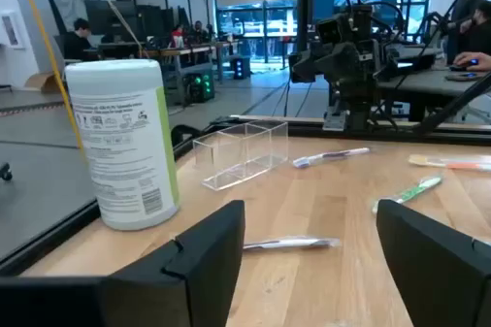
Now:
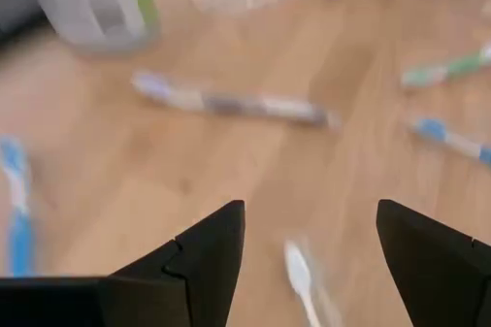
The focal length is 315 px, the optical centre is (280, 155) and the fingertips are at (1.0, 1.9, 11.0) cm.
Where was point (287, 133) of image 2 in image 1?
[303, 256]
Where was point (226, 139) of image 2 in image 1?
[256, 269]
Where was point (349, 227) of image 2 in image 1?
[373, 311]
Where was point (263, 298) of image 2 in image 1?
out of view
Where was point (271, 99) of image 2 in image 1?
[283, 237]
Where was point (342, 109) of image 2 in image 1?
[335, 234]
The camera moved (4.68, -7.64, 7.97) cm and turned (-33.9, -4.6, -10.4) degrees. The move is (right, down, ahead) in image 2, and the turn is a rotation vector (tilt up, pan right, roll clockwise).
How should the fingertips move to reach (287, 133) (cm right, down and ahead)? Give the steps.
Match in image 1: (303, 256)
Lens distortion: small
With the camera's turn undone = (303, 256) rotated by (33.9, 4.6, 10.4) degrees = (328, 70)
Parallax in y = 70 - 133 = -63 px
Pixels from centre = 70 - 155 = -85 px
Depth = (focal length * move down - pixels from centre * move ahead) / parallax = (315 * (-7.64) - (-85) * 7.97) / (-63) = (-2406.6 - (-677.45)) / (-63) = -1729.15 / (-63) = 27.4 cm
Right of the camera = (x - centre x) * depth / focal length = (287 - 280) * 27.4 / 315 = 0.6 cm
Down from the camera = (y - centre y) * depth / focal length = (133 - 155) * 27.4 / 315 = -1.9 cm
From the fingertips = (right, down, depth) - fingertips = (0.6, -1.9, 27.4) - (1.0, 1.9, 11.0) = (-0.4, -3.8, 16.4) cm
Between the fingers? no
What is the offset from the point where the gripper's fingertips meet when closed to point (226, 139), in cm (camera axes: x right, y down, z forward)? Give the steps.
Match in image 1: (256, 269)
Lens distortion: small
With the camera's turn undone = (256, 269) rotated by (33.9, 4.6, 10.4) degrees = (280, 74)
Parallax in y = 74 - 139 = -65 px
Pixels from centre = 74 - 155 = -81 px
Depth = (focal length * move down - pixels from centre * move ahead) / parallax = (315 * (-7.64) - (-81) * 7.97) / (-65) = (-2406.6 - (-645.57)) / (-65) = -1761.03 / (-65) = 27.1 cm
Right of the camera = (x - centre x) * depth / focal length = (226 - 280) * 27.1 / 315 = -4.6 cm
Down from the camera = (y - centre y) * depth / focal length = (139 - 155) * 27.1 / 315 = -1.4 cm
From the fingertips = (right, down, depth) - fingertips = (-4.6, -1.4, 27.1) - (1.0, 1.9, 11.0) = (-5.6, -3.3, 16.1) cm
Between the fingers? no
